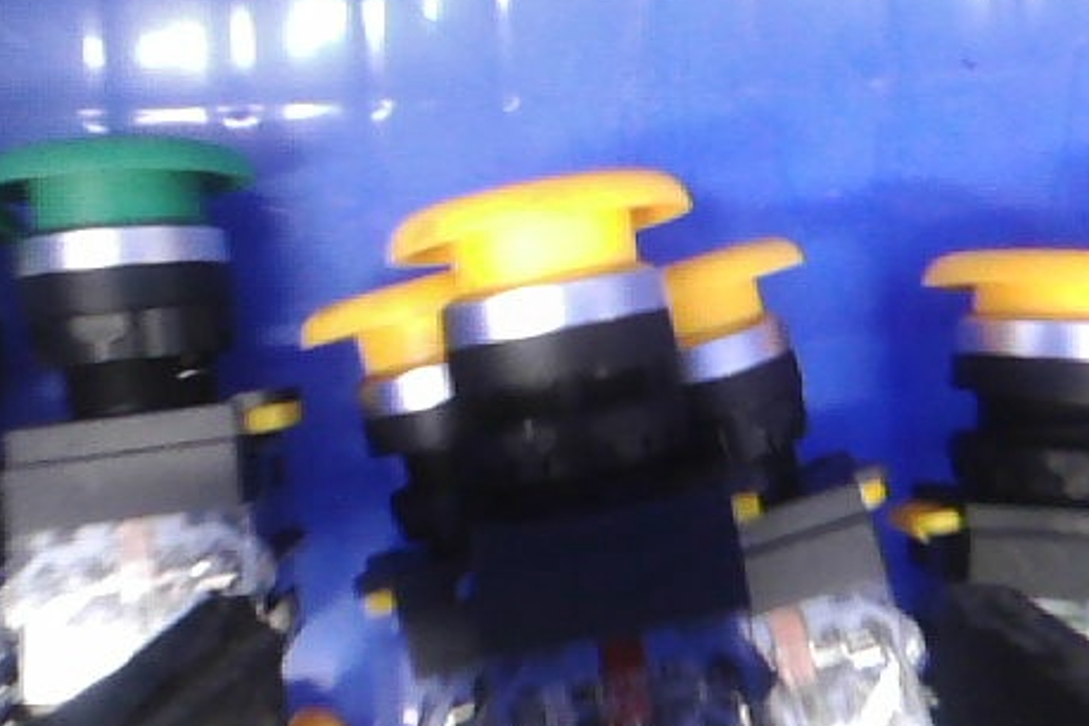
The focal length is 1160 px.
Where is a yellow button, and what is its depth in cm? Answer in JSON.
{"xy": [568, 226], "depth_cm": 13.8}
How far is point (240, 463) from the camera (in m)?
0.162
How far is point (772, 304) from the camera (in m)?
0.196
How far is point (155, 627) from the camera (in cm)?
16.1
